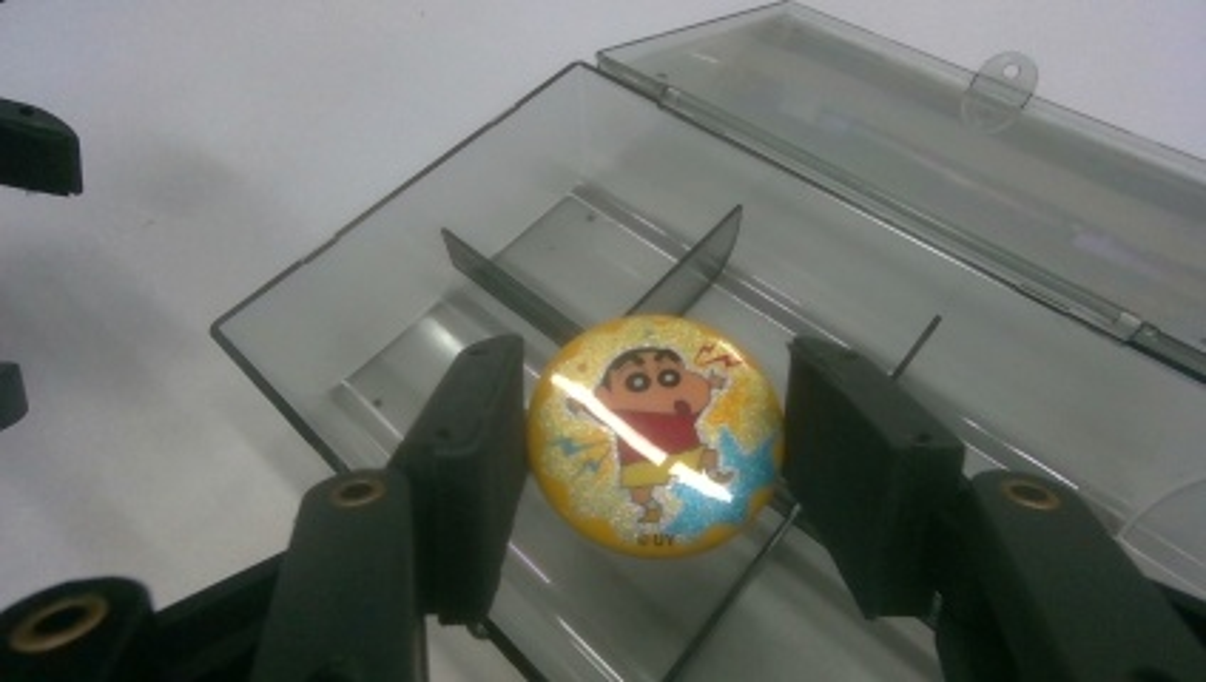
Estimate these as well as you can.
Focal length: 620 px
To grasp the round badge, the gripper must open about 4 cm.
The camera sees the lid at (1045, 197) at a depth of 20 cm.
